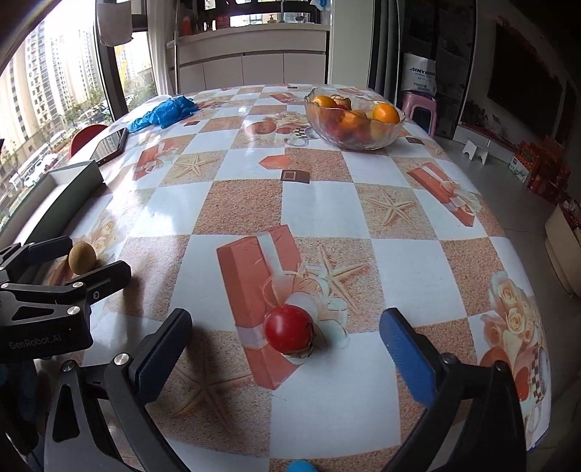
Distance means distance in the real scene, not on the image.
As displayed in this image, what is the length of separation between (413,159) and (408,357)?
241mm

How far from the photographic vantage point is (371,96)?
0.423 meters

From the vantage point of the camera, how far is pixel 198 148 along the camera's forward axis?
0.798 feet

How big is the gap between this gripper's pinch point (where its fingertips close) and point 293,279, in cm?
1.9

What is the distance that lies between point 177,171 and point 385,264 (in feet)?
0.717

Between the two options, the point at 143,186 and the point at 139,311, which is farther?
the point at 143,186

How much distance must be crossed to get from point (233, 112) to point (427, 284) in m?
0.384

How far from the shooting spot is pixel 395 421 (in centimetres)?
7.6

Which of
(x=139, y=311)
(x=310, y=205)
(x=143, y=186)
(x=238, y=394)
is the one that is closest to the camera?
(x=238, y=394)

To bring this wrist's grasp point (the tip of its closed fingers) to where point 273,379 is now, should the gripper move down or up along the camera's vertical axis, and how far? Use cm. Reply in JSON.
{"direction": "down", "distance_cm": 2.7}

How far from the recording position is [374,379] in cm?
9.2

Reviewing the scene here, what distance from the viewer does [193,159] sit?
0.745ft

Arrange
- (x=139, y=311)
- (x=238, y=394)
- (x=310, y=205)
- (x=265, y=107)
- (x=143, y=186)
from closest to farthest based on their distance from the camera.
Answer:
1. (x=238, y=394)
2. (x=139, y=311)
3. (x=310, y=205)
4. (x=143, y=186)
5. (x=265, y=107)

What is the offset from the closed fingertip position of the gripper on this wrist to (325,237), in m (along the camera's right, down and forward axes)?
(0.027, -0.044, 0.021)

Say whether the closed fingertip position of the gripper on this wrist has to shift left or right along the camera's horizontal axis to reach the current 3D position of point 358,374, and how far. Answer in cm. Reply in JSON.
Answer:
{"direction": "right", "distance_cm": 3.6}

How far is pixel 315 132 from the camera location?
0.267 meters

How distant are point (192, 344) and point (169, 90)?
1844mm

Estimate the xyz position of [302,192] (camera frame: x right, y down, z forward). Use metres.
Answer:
(0.015, -0.047, 0.181)

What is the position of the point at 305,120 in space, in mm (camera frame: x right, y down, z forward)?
(31, -192, 297)

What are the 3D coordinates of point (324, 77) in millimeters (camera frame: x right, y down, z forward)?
(277, -1195, 1204)

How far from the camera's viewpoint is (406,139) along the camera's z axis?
0.258 m

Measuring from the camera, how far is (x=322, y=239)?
149mm

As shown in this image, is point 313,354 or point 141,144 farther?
point 141,144

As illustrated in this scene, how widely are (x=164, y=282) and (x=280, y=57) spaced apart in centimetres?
163.5

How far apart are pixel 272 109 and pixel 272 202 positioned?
0.864ft

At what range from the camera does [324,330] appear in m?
0.111

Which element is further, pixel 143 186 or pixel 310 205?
pixel 143 186
